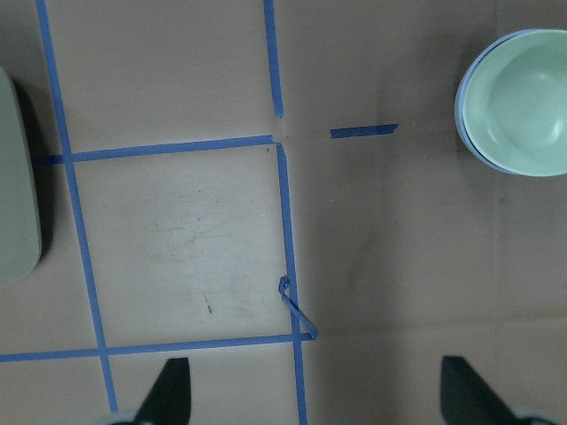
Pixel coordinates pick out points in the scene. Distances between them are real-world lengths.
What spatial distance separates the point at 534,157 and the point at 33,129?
54.1 cm

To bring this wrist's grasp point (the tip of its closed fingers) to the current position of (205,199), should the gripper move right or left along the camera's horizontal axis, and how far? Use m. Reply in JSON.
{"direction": "left", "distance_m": 0.106}

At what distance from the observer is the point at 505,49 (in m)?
0.394

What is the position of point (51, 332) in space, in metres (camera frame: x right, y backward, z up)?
(-0.290, -0.503, -0.149)

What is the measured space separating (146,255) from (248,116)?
201mm

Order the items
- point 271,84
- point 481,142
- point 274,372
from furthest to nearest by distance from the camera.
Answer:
1. point 274,372
2. point 271,84
3. point 481,142

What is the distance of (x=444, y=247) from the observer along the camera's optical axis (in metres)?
0.474

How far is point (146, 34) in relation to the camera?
43.5 cm

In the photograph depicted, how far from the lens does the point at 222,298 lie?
19.30 inches

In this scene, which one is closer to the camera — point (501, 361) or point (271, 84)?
point (271, 84)

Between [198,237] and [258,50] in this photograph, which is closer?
[258,50]

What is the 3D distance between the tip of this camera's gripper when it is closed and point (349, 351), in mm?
365

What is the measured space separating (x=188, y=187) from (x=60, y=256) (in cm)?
17.6

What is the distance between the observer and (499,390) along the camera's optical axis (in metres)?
0.508

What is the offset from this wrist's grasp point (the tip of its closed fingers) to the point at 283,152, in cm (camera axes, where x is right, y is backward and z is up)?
(-1.7, -29.6, 12.4)

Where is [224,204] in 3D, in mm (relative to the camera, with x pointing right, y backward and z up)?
(-72, -468, 9)

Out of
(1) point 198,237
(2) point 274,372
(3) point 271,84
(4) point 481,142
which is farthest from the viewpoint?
(2) point 274,372

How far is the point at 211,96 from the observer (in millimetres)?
446

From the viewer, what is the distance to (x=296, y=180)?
1.515 feet

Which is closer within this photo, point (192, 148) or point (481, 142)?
point (481, 142)

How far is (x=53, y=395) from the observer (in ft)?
1.706

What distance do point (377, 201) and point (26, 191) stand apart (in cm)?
38.8

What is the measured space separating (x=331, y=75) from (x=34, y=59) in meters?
0.321

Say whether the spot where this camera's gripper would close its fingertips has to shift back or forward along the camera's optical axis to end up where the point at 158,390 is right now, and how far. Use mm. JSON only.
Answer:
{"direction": "back", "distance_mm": 40}

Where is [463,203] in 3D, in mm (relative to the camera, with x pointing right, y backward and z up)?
(200, -465, 10)

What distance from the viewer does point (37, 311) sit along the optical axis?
0.497 metres

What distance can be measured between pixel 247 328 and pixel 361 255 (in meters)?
0.163
